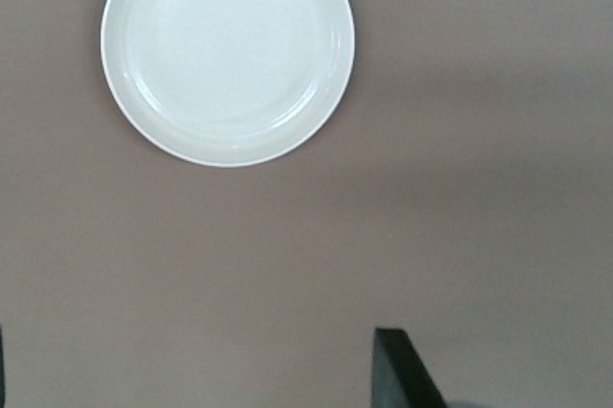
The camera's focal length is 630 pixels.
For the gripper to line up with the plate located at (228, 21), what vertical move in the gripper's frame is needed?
A correction of 9.3cm up.
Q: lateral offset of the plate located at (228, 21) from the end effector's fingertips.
It comes to 0.9cm to the right.
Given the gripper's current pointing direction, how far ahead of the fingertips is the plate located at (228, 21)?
35.7cm.
